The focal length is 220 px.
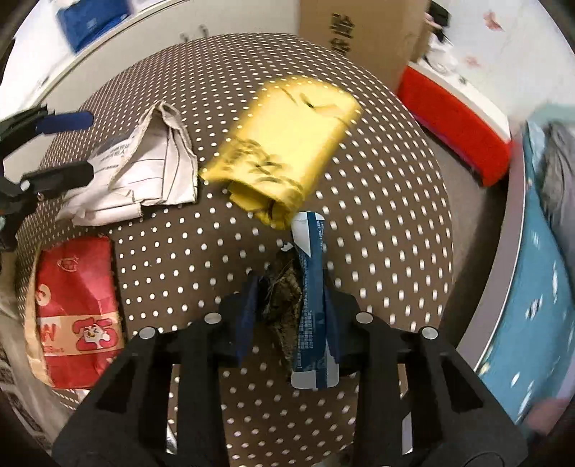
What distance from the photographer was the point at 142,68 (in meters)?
0.230

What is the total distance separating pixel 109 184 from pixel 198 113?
10.3 cm

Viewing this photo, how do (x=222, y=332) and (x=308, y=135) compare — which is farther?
(x=308, y=135)

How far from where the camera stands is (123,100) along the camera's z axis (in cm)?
19.8

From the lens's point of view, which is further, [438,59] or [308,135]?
[438,59]

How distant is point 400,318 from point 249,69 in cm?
26.9

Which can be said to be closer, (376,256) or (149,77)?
(376,256)

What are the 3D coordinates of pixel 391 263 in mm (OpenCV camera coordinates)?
(64, 27, 127)

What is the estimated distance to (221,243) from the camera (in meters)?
0.133

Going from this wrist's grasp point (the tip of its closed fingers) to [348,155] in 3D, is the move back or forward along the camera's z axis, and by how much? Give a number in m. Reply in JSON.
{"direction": "forward", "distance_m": 0.027}

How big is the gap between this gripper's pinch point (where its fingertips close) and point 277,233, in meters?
0.031

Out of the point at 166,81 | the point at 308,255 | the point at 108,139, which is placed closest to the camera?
the point at 308,255

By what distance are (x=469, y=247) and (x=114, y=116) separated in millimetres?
1310

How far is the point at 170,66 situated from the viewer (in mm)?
220

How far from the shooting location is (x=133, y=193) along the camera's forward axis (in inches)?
4.69

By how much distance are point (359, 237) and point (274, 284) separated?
2.51 inches

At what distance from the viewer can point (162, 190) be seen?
0.415ft

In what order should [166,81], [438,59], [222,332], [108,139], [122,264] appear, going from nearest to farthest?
[222,332] < [122,264] < [108,139] < [166,81] < [438,59]

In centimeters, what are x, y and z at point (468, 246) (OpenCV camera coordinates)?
(89.2, 12.7, 82.8)

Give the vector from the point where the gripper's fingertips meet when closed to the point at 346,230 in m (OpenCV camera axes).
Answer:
(0.034, -0.031, 0.006)

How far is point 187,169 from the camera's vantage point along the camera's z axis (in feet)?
0.446

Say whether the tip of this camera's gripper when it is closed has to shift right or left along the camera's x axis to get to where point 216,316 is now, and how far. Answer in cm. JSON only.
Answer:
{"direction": "left", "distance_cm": 2.8}

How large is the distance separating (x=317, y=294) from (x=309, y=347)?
0.074 ft

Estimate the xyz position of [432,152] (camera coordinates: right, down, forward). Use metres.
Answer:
(0.128, -0.062, 0.161)

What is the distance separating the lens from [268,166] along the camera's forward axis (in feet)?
0.319

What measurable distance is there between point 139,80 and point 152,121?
0.191 meters

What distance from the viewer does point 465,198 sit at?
0.924m
